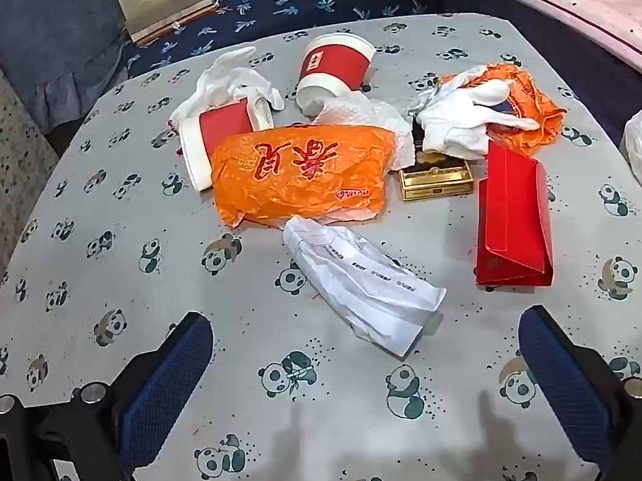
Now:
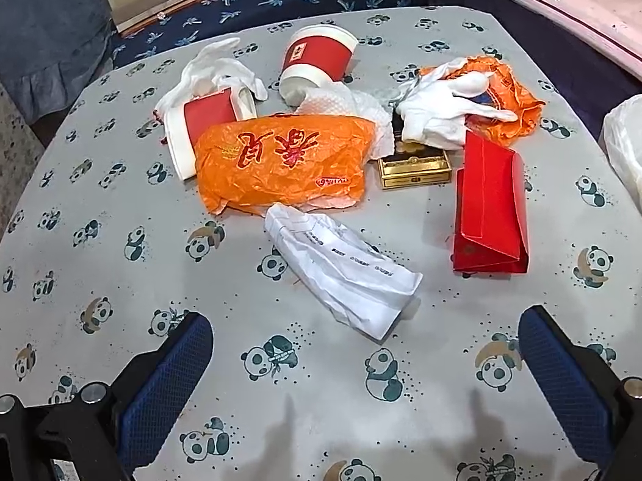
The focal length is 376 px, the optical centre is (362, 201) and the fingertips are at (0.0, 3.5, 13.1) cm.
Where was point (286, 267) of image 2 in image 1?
[305, 281]
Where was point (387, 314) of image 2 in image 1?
[409, 329]
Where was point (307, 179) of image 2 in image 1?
[326, 191]
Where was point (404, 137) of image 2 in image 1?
[425, 147]
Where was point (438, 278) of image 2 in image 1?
[461, 293]
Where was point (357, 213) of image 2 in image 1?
[378, 225]
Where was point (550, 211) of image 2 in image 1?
[573, 221]
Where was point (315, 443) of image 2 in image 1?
[332, 459]
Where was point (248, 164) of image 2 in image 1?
[265, 176]
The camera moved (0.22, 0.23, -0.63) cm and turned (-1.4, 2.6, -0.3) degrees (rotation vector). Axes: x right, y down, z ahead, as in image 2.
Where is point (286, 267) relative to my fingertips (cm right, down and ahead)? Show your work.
Same point in image 1: (305, 281)
Lens distortion: small
With the camera's turn undone = (305, 281) rotated by (1.4, -2.6, 0.3) degrees = (287, 272)
Disparity in y = 272 − 267 = 5 px, too small to triangulate
Estimated depth ≈ 25.8 cm
Right of the camera = (x − centre x) × depth / focal length = (286 − 362) × 25.8 / 376 = -5.2 cm
Down from the camera = (y − centre y) × depth / focal length = (267 − 201) × 25.8 / 376 = 4.5 cm
From the fingertips = (right, down, depth) − fingertips = (-5.2, 4.5, 25.8) − (0.0, 3.5, 13.1) = (-5.2, 1.0, 12.7) cm
Between the fingers? no
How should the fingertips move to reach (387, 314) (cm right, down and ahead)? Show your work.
Same point in image 1: (409, 329)
Lens distortion: small
With the camera's turn undone = (409, 329) rotated by (1.4, -2.6, 0.3) degrees = (391, 318)
Disparity in x = 391 − 387 = 4 px, too small to triangulate
Estimated depth ≈ 21.4 cm
Right of the camera ≈ 1.4 cm
Down from the camera ≈ 6.6 cm
From the fingertips = (right, down, depth) − fingertips = (1.4, 6.6, 21.4) − (0.0, 3.5, 13.1) = (1.4, 3.1, 8.3) cm
Between the fingers? no
